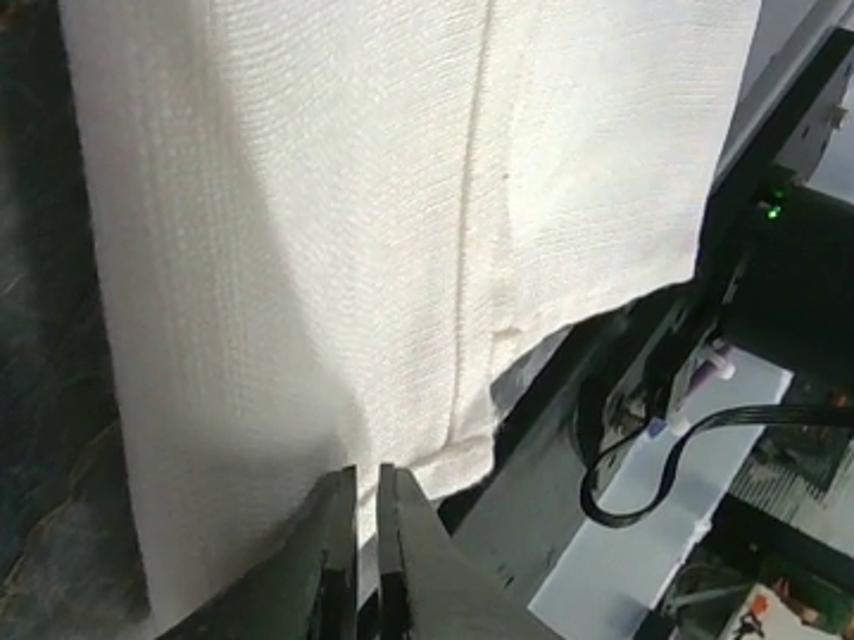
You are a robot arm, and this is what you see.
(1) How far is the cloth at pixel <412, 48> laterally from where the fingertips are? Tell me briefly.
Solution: Something like 0.7 centimetres to the right.
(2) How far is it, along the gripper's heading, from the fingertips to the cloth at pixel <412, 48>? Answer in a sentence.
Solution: The cloth at pixel <412, 48> is 3.4 centimetres ahead.
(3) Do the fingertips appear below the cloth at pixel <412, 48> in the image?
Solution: Yes.
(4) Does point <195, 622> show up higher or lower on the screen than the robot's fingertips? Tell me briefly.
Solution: In the picture, point <195, 622> appears lower than the robot's fingertips.
